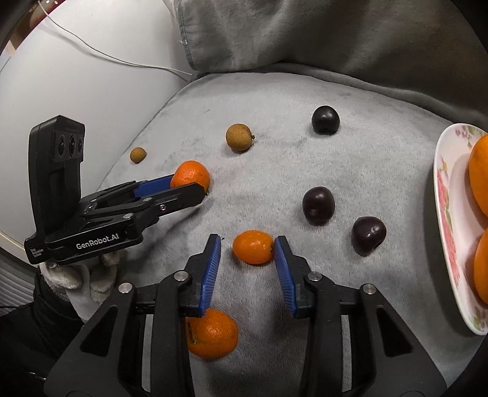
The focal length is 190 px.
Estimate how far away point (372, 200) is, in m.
0.115
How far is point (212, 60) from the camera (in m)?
0.292
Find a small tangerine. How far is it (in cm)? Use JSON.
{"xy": [253, 246], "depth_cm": 11.8}
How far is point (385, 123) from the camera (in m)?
0.139
